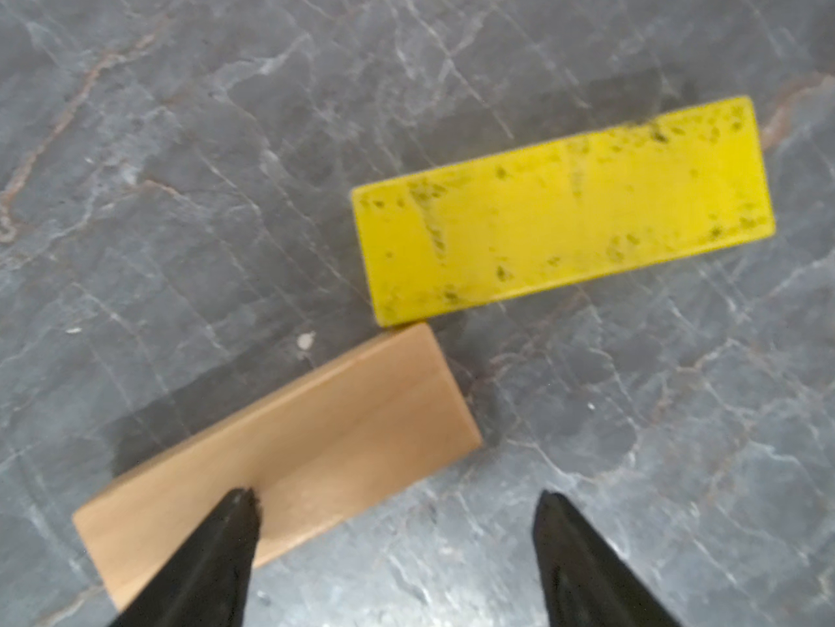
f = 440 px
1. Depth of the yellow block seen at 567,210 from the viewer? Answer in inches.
I'd estimate 3.8 inches.
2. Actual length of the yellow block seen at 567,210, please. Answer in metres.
It measures roughly 0.089 metres.
